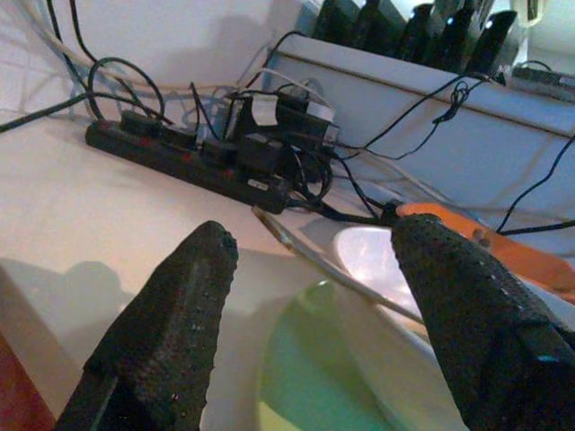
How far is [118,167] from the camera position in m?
0.399

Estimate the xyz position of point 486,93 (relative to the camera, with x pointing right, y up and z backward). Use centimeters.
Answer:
(28.2, 17.8, -50.8)

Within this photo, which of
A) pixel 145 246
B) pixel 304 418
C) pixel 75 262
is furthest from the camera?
pixel 145 246

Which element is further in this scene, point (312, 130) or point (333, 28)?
point (333, 28)

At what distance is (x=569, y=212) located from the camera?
46.5 cm

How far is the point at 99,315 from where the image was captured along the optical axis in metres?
0.185

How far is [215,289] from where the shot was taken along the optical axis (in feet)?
0.273

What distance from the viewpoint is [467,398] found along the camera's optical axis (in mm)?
68

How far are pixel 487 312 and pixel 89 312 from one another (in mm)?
186

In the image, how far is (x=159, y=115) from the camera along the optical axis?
500mm

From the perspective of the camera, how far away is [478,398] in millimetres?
66

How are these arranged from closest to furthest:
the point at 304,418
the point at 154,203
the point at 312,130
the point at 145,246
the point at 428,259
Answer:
the point at 428,259
the point at 304,418
the point at 145,246
the point at 154,203
the point at 312,130

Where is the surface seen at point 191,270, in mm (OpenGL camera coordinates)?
(-20, -11, -75)

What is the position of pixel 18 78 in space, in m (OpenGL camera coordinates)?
(-0.326, 0.171, -0.436)

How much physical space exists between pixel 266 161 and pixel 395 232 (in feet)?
1.055

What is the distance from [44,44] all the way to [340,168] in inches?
17.76

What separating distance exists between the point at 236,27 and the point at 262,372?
2.086 feet

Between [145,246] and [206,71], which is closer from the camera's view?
[145,246]

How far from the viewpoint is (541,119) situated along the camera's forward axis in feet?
1.557

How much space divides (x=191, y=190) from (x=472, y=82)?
42.2 cm

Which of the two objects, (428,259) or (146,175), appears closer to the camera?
(428,259)

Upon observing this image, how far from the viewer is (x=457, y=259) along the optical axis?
0.077 metres

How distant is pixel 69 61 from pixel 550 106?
2.052ft
